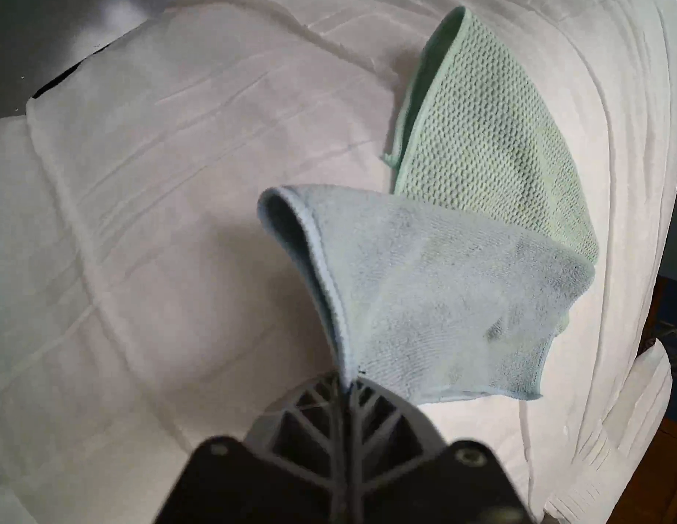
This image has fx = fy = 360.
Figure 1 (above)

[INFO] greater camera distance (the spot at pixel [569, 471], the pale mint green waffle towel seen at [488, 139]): the spot at pixel [569, 471]
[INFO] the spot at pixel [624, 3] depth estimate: 34.9 centimeters
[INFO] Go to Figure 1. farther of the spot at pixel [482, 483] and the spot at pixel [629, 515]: the spot at pixel [629, 515]
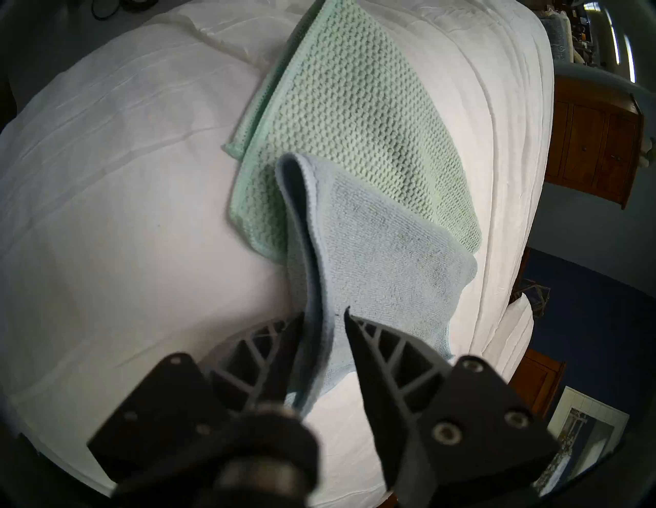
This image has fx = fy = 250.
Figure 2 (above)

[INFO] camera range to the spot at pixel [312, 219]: 10.8 centimeters
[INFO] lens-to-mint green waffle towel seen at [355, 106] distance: 13.6 centimeters
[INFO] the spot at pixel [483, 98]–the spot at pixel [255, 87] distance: 24.1 centimeters
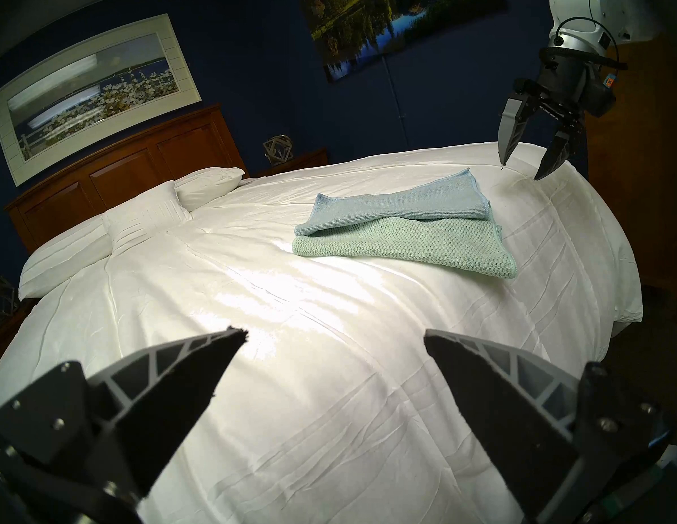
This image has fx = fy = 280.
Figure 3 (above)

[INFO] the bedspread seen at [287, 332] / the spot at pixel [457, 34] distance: 146.9 centimeters
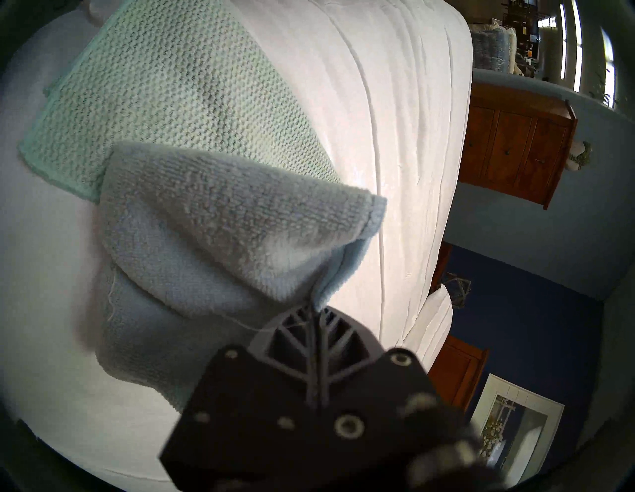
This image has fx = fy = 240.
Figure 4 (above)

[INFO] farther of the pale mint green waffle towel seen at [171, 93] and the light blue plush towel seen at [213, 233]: the pale mint green waffle towel
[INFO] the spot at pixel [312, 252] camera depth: 11.0 centimeters
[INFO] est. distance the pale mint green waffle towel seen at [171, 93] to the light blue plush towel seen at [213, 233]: 9.8 centimeters
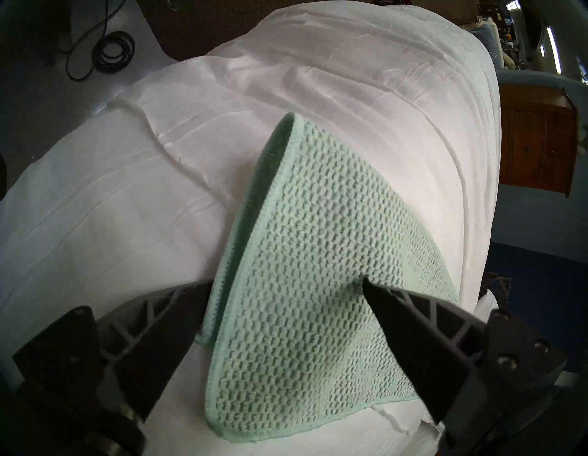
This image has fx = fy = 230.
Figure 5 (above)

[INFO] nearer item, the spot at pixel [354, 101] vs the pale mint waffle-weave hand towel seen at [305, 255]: the pale mint waffle-weave hand towel seen at [305, 255]
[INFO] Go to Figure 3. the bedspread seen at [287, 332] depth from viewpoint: 26.1 centimeters
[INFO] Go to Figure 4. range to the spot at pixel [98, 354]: 12.3 centimeters
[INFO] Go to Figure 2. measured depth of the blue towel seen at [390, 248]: 15.6 centimeters
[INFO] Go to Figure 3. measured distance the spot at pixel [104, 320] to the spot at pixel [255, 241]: 28.5 centimeters
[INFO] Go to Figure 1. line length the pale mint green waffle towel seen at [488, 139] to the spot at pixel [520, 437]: 35.7 centimeters
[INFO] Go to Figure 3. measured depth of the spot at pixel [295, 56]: 179.0 centimeters
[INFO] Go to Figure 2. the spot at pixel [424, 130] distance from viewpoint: 16.3 centimeters
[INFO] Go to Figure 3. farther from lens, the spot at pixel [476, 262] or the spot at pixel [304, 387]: the spot at pixel [476, 262]
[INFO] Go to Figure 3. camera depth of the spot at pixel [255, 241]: 50.2 centimeters
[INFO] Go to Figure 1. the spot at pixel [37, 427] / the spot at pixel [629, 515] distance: 221.0 centimeters
